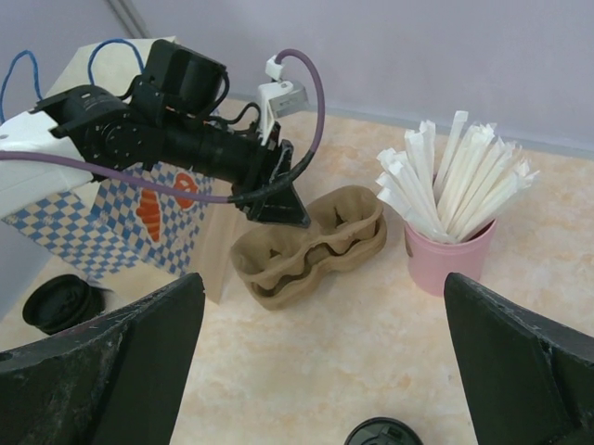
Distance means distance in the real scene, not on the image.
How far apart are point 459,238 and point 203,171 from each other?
31.1 cm

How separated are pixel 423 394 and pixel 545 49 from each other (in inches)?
19.65

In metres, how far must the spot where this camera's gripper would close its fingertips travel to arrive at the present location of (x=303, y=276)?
0.42

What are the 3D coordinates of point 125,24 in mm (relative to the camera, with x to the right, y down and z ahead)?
(-350, -408, 858)

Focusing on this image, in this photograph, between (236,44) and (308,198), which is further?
(236,44)

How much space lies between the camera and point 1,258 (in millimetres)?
774

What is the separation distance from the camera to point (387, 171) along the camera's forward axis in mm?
429

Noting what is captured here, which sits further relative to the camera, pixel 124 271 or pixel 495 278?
pixel 124 271

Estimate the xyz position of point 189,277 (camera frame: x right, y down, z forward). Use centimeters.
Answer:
(-3.5, 1.8, 13.8)

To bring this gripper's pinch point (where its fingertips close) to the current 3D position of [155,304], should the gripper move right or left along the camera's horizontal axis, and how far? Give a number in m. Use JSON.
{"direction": "left", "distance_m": 0.048}

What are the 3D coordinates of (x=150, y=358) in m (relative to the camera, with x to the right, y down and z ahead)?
(-0.037, 0.035, 0.106)

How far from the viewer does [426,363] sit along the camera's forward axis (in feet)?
1.69

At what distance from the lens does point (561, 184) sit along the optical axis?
1.943ft

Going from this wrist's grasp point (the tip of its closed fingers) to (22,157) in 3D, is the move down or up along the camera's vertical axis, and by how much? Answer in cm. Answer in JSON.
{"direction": "up", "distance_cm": 7.2}

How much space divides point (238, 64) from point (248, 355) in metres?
0.59

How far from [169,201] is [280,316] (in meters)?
0.23

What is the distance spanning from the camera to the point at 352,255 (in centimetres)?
55.2

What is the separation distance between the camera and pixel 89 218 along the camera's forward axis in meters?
0.43

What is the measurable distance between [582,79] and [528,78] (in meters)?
0.07

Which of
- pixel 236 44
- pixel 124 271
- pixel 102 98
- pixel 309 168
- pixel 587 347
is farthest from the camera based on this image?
pixel 236 44

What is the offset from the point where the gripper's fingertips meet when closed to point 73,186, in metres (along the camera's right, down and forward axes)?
(-0.201, -0.052, 0.214)

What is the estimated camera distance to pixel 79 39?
0.80m

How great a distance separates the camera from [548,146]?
63.7cm

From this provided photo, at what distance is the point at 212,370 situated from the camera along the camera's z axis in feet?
1.93

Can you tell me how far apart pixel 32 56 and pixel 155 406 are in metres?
0.81

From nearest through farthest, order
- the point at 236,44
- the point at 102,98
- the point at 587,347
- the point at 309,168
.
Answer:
the point at 587,347 < the point at 102,98 < the point at 309,168 < the point at 236,44
